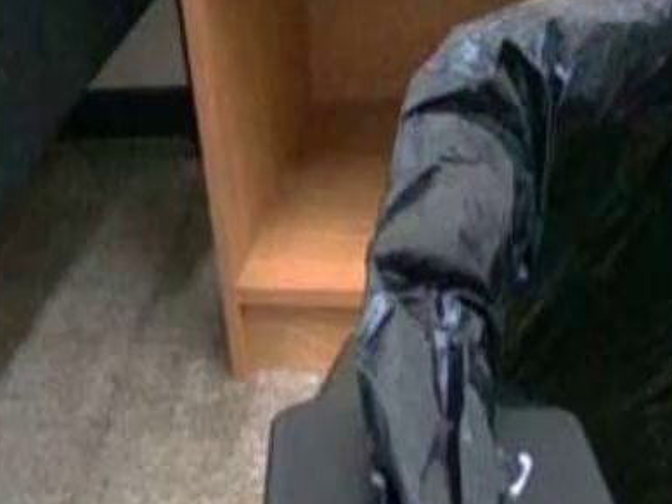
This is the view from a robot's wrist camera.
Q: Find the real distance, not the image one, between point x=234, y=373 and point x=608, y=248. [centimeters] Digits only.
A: 58.1
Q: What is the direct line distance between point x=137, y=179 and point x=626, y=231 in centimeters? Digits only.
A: 89.2
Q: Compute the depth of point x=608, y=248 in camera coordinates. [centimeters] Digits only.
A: 17.9
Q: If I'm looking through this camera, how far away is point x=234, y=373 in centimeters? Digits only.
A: 73.5
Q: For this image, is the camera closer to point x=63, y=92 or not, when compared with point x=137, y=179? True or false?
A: True
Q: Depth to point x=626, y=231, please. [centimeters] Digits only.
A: 17.9
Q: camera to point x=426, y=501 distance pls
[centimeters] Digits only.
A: 10.0
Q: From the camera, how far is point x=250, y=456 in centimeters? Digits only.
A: 66.0
